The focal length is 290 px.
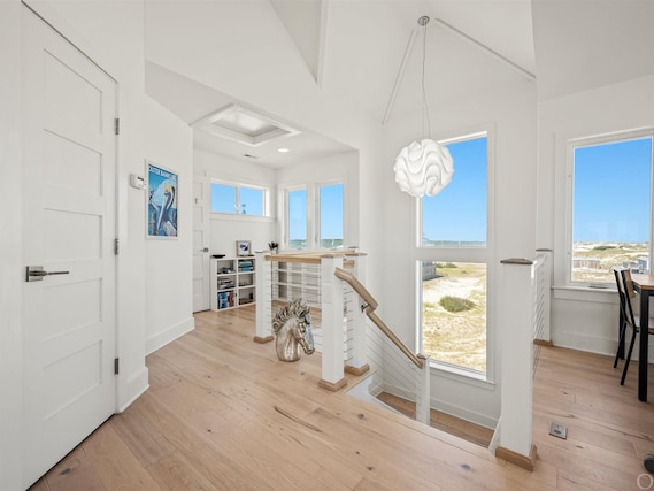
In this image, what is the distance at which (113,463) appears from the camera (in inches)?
61.0

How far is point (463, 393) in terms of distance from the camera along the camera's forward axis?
13.2 feet

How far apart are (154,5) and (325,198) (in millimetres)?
3640

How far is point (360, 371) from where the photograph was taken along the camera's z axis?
2439mm

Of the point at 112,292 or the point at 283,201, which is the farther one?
the point at 283,201

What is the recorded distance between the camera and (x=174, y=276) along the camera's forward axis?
356 cm

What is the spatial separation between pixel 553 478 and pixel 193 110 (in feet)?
13.6

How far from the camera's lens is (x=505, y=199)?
372 centimetres

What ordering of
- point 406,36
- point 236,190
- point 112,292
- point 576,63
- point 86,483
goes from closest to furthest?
1. point 86,483
2. point 112,292
3. point 576,63
4. point 406,36
5. point 236,190

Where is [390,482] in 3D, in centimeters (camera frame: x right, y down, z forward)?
(31, 114, 137)

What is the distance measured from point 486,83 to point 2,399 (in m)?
5.17

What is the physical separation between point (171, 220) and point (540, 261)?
397cm

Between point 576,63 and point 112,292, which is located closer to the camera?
point 112,292

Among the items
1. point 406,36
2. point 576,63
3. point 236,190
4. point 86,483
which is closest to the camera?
point 86,483

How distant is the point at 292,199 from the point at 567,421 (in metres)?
5.30

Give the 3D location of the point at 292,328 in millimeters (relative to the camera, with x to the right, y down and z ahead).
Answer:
(-322, 785, 2727)

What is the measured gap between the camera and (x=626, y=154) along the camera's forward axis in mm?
2996

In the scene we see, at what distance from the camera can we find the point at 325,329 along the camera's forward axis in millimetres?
2288

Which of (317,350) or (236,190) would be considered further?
(236,190)

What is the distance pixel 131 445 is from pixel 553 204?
4.44 meters

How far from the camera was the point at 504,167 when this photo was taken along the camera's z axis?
3737 mm

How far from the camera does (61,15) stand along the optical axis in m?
1.56

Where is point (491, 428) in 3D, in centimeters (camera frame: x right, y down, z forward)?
(221, 245, 379)
